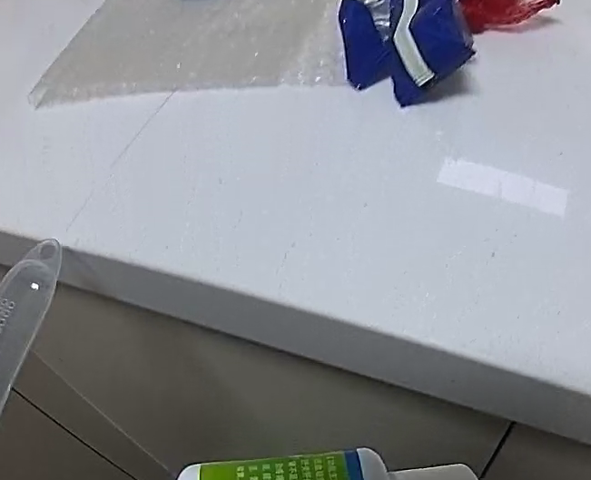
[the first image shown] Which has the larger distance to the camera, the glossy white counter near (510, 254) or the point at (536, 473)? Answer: The point at (536, 473).
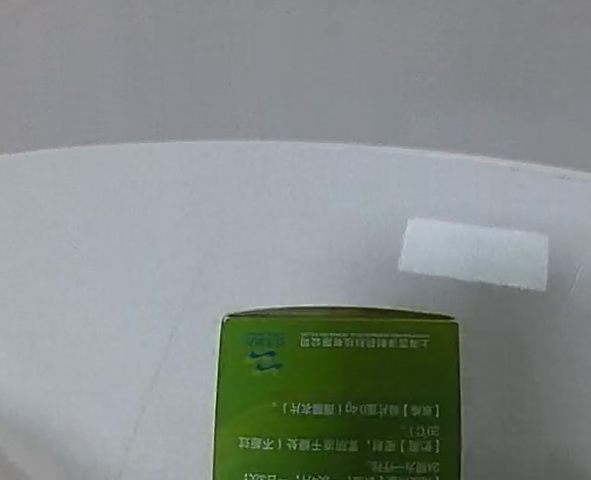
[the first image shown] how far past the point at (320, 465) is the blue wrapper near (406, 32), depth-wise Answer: 13.8cm.
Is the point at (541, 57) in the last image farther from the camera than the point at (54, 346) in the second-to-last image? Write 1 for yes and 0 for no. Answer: 0
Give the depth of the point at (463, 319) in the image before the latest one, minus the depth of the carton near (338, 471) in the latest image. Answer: 9.0cm.
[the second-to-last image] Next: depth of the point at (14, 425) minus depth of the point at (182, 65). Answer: 19.5cm.
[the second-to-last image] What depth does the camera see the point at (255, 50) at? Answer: 30.6cm.
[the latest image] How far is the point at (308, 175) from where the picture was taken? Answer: 29.6cm.
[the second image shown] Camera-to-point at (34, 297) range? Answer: 29.0cm.
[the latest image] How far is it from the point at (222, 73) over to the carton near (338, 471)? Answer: 23.6cm.
